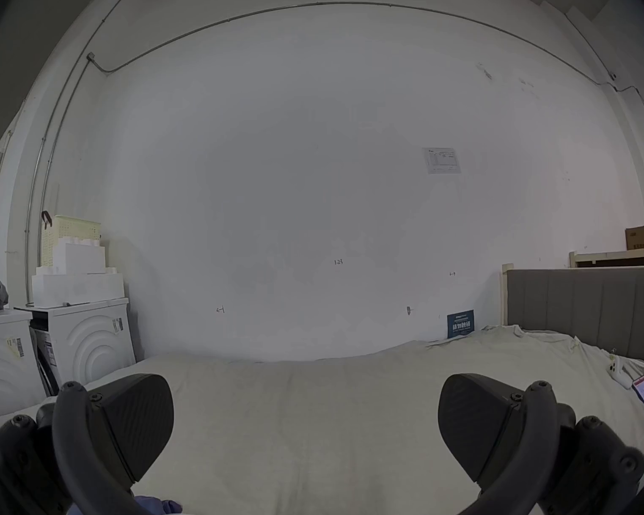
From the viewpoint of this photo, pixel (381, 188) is 119.4 cm away.
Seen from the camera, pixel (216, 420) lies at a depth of 54.2 cm.
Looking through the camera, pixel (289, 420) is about 56.6 cm away.
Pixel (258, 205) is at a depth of 120.0 cm.
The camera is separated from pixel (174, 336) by 116.7 cm.
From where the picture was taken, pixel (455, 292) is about 115.9 cm away.
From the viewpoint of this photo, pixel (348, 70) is 123.4 cm away.
